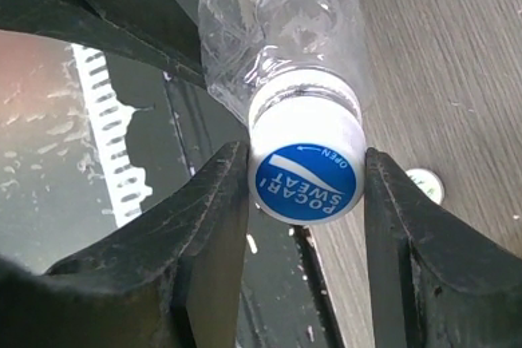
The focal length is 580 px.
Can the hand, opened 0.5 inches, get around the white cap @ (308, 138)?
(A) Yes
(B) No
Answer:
(B)
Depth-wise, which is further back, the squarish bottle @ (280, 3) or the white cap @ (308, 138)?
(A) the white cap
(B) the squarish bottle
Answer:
(B)
